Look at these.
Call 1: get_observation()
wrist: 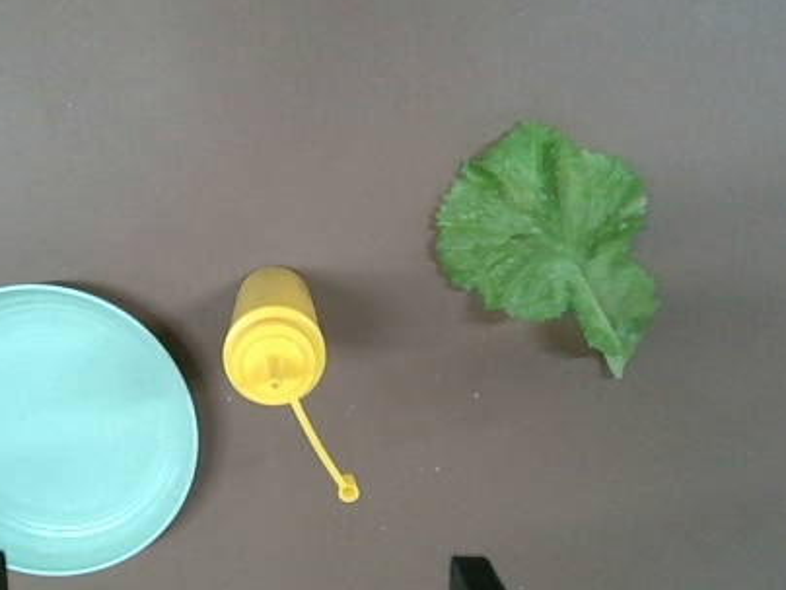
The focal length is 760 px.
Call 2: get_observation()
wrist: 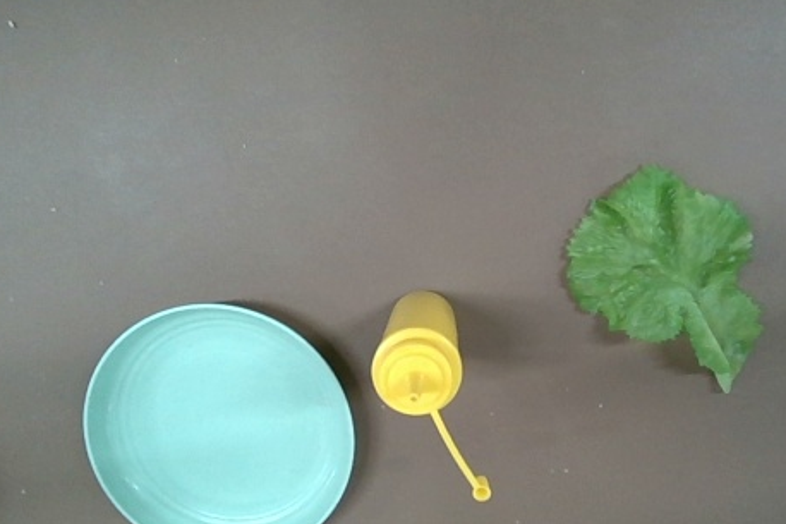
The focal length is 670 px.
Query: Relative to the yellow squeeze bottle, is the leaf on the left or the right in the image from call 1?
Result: Right
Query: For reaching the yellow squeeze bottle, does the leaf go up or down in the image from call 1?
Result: Down
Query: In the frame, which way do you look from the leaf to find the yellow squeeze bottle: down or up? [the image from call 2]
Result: Down
